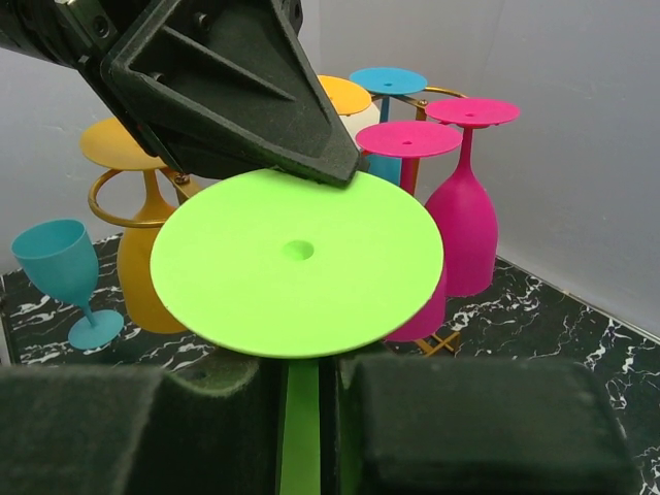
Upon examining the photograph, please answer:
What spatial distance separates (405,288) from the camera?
0.302 ft

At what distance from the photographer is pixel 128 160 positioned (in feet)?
0.820

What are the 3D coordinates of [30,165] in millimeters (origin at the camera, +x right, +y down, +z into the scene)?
(-504, -144, 672)

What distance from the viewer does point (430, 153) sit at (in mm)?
264

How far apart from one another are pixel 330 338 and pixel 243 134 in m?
0.074

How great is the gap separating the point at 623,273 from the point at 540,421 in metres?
0.705

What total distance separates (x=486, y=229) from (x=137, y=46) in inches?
12.29

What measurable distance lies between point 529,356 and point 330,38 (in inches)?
29.40

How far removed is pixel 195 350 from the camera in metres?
0.558

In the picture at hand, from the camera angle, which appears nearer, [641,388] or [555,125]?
[641,388]

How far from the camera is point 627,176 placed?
55.0 centimetres

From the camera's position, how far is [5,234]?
0.696 meters

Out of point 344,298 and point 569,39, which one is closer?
point 344,298

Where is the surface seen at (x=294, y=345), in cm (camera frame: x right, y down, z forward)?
(-0.7, 1.9, 8.1)

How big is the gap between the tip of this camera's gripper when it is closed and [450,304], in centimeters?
51.9

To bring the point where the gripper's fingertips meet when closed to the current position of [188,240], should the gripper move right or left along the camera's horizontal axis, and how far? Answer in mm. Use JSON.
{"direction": "left", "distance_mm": 29}

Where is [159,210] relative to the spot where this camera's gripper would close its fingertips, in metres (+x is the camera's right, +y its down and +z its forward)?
(-0.121, -0.047, 0.154)

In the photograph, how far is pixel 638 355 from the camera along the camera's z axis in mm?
545

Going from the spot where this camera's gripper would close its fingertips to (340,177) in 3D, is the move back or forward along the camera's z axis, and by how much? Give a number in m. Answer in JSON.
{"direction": "back", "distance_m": 0.026}

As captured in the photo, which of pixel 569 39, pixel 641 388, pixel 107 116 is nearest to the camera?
pixel 641 388

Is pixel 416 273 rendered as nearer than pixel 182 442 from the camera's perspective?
No

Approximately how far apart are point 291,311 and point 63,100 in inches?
29.99

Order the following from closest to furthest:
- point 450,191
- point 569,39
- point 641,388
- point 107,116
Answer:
point 450,191 < point 641,388 < point 569,39 < point 107,116

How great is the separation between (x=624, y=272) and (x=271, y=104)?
2.141 ft

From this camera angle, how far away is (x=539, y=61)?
58.4 cm

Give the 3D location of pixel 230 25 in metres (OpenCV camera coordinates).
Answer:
(-0.036, -0.082, 0.145)

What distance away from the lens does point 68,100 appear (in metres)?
0.663
